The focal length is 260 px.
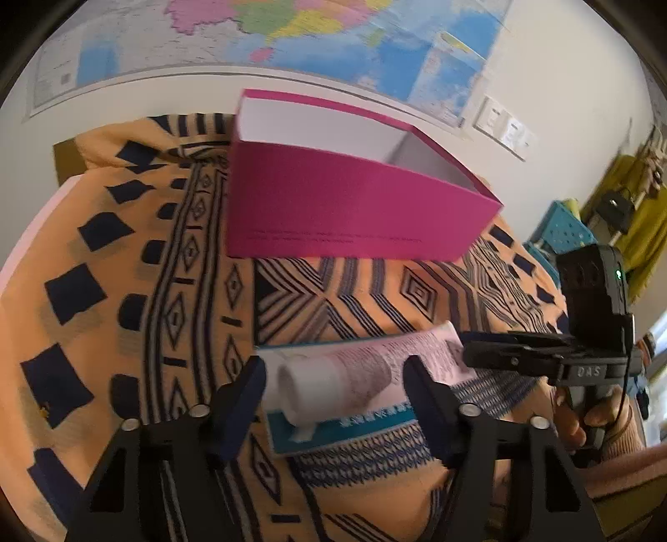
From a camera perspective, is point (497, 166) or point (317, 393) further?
point (497, 166)

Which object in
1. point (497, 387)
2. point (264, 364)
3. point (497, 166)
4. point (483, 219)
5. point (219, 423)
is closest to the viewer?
point (219, 423)

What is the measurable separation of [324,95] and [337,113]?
59mm

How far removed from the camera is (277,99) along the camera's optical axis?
0.941 feet

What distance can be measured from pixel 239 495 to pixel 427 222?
0.901 feet

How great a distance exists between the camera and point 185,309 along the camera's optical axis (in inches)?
6.47

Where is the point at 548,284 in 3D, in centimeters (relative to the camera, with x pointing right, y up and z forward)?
(44.3, 2.0, 39.6)

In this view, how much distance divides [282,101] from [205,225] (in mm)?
227

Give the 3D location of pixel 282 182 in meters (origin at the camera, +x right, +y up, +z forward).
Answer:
(-0.037, 0.079, 0.168)

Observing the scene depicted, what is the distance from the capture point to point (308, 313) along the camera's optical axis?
0.20m

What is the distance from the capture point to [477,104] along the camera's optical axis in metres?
0.38

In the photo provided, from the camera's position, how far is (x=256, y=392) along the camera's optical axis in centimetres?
9.5

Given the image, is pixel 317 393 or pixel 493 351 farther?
pixel 493 351

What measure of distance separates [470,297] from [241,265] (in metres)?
0.26

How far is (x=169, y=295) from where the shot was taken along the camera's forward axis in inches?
6.55

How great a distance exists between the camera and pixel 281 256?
22.9 cm

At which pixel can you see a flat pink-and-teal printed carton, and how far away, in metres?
(375, 400), 0.128 metres

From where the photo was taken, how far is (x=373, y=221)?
22.4 cm
